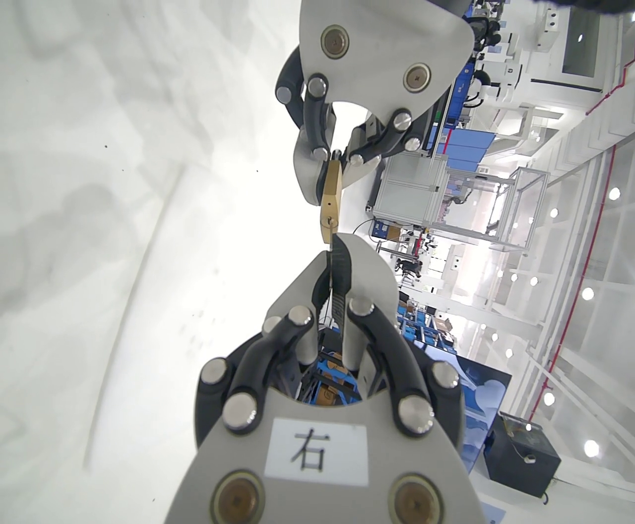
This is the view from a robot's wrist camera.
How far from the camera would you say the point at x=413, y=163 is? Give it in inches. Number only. 108.3
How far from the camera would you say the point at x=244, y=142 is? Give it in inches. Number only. 10.0
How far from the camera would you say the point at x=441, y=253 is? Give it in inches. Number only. 240.0
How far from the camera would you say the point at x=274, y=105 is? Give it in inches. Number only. 11.0
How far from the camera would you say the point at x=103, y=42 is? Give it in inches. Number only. 5.1
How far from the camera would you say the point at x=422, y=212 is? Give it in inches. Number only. 105.6
